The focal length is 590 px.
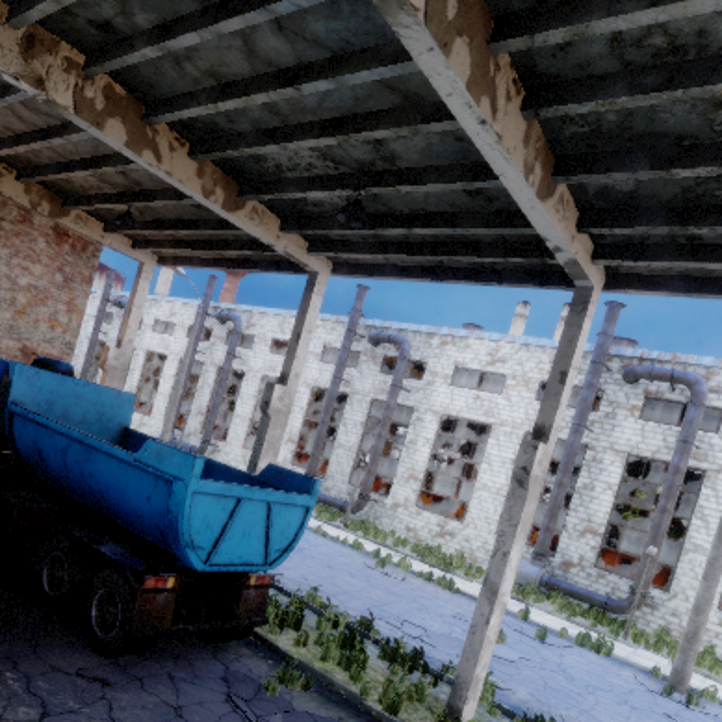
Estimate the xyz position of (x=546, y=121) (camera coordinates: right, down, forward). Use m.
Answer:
(2.14, -2.75, 7.85)

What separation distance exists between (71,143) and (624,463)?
2387 centimetres

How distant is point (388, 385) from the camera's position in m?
34.0

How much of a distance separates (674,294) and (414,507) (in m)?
22.5

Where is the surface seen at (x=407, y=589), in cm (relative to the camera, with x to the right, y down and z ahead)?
(149, 745, 1862)

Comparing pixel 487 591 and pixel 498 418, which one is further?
pixel 498 418

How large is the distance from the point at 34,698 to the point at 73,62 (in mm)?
8817

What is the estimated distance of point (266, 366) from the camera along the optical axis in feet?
130

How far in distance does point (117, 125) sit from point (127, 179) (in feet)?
13.1

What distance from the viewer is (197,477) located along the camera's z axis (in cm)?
766

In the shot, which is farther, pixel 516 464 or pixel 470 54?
pixel 516 464

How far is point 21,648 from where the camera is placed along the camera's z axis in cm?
730

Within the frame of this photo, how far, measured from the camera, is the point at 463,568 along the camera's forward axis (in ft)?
82.6

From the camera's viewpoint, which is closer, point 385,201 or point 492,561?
point 492,561

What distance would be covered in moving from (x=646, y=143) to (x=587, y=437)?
21783mm

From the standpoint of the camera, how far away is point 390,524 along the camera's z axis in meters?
31.4

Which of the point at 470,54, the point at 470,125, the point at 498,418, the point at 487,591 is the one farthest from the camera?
the point at 498,418

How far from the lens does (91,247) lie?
17499 mm

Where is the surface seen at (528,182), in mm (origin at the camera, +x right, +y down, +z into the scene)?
(1962, -2064, 7841)

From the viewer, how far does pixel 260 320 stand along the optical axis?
135 ft

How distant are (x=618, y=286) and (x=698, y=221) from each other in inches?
94.8

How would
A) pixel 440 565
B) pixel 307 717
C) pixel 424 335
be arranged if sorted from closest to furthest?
pixel 307 717 → pixel 440 565 → pixel 424 335

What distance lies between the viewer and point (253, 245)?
48.1 feet
